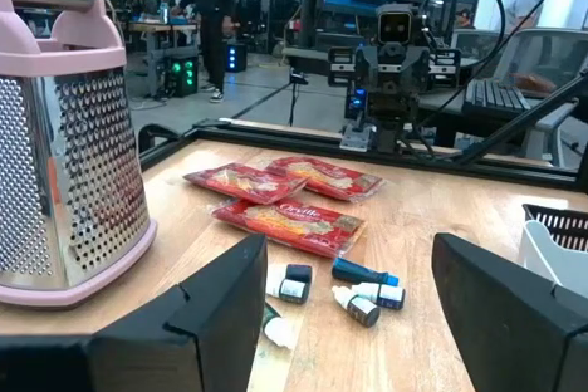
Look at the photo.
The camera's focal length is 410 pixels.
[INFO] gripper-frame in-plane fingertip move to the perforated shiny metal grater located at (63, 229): Left by 8 in and down by 4 in
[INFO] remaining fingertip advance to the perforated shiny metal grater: 7 in
